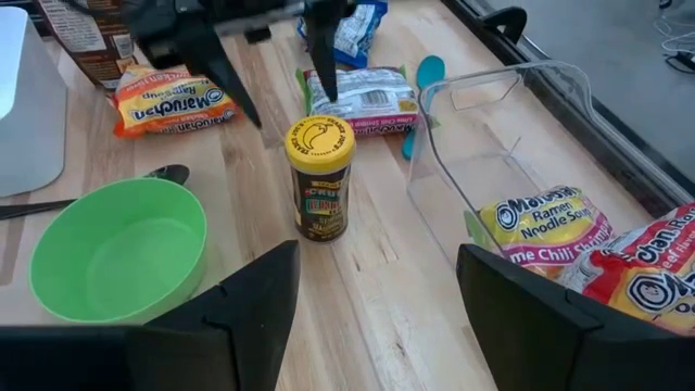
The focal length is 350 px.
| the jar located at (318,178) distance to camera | 24.8 cm |
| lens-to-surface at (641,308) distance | 18.9 cm |
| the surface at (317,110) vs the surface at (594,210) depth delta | 7.7 cm |
